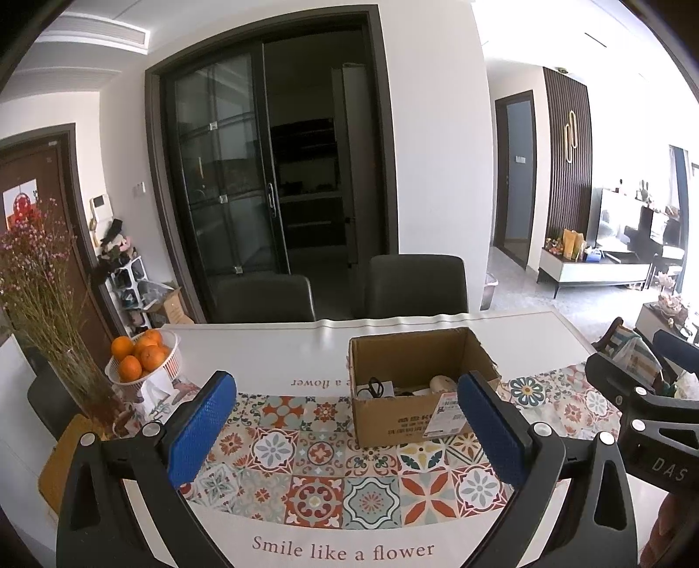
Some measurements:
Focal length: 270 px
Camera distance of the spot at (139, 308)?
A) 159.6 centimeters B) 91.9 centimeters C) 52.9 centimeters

A) 159.6 centimeters

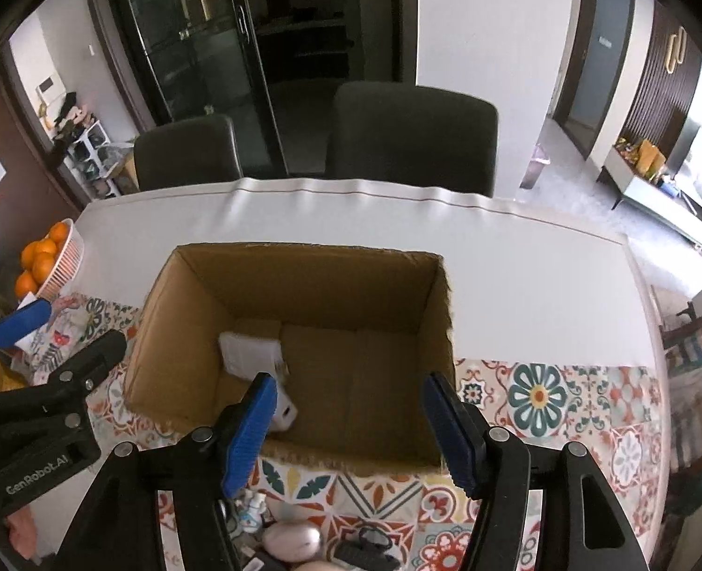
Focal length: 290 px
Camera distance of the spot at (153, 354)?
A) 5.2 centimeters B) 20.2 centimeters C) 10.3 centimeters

B) 20.2 centimeters

